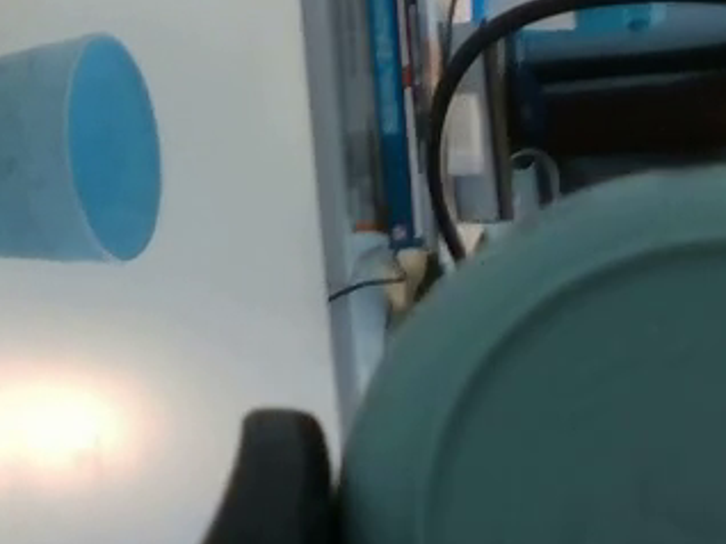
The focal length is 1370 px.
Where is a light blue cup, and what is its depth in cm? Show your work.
Location: (23, 154)
Endpoints: (7, 56), (7, 254)
Apparent span = 254 - 56 = 198 px
True span ≈ 6.6 cm
Distance from the camera = focal length × true span / apparent span = 1370 × 6.6 / 198 = 45.7 cm
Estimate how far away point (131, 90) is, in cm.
49.1
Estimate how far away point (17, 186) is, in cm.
43.7
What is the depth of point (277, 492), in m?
0.096
